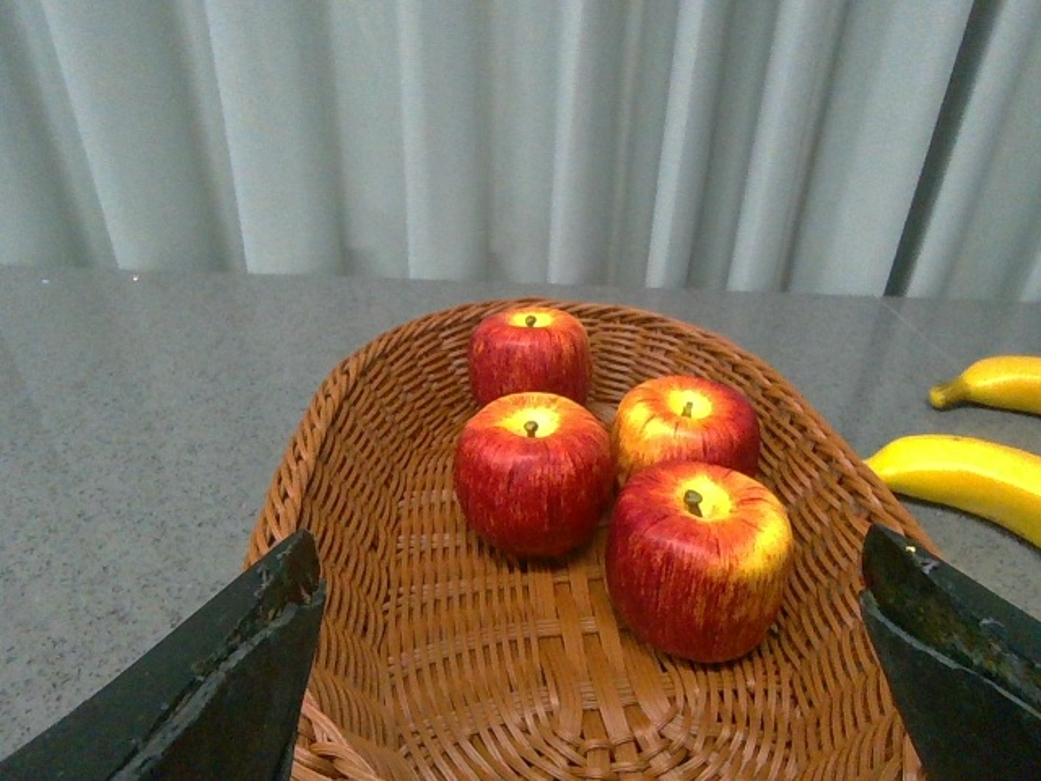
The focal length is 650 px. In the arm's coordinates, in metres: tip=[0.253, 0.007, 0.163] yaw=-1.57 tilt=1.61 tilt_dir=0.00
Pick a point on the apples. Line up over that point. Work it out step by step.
Apples: at (701, 555)
Where the gripper would land: below the picture
Gap right in the picture ≈ 0.055 m
Gap up in the picture ≈ 0.088 m
Picture right, in the arm's axes = (cos(yaw), sin(yaw)) = (cos(-1.57), sin(-1.57)) = (0.001, -1.000)
Picture up, in the arm's axes = (-sin(yaw), cos(yaw)) = (1.000, 0.001)
Move = gap right × picture right + gap up × picture up = 0.055 × (0.001, -1.000) + 0.088 × (1.000, 0.001) = (0.088, -0.055) m
Target = tip + move = (0.253, 0.007) + (0.088, -0.055) = (0.341, -0.048) m
Distance to move = √(0.088² + (-0.055)²) = 0.104 m
Lined up before the move (within 0.02 m)? 0.104 ≥ 0.02, so no
